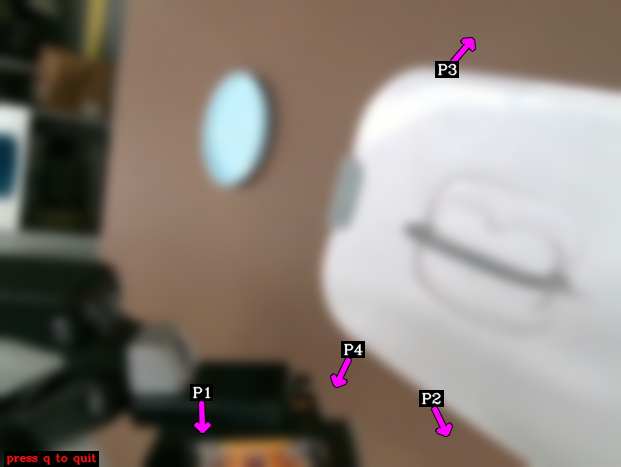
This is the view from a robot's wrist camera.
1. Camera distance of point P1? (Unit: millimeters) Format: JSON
{"value_mm": 119}
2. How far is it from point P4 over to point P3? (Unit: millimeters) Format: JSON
{"value_mm": 446}
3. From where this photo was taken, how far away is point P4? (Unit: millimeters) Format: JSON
{"value_mm": 752}
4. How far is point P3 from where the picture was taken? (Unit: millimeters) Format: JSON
{"value_mm": 619}
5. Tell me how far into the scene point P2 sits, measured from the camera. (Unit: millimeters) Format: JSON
{"value_mm": 615}
